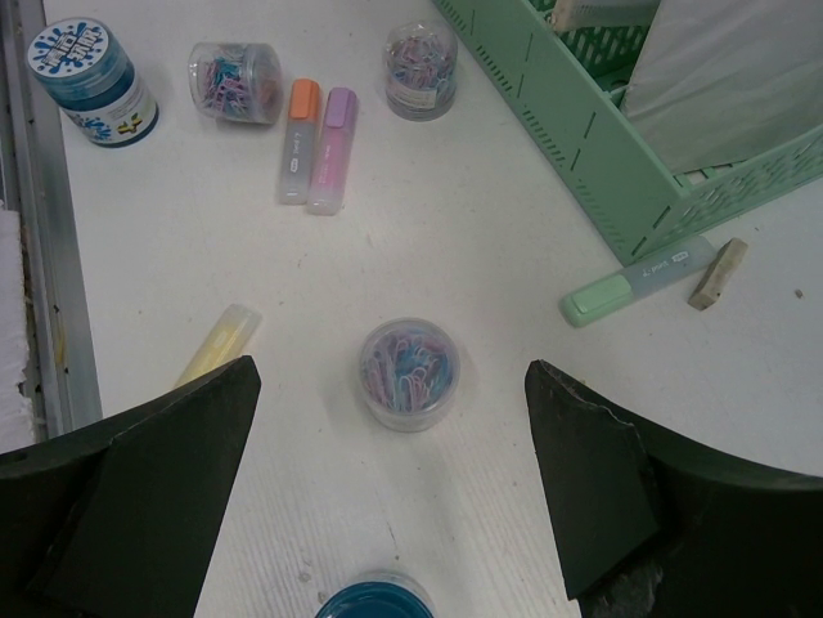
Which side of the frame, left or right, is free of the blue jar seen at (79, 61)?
Right
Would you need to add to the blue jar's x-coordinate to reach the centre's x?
Yes
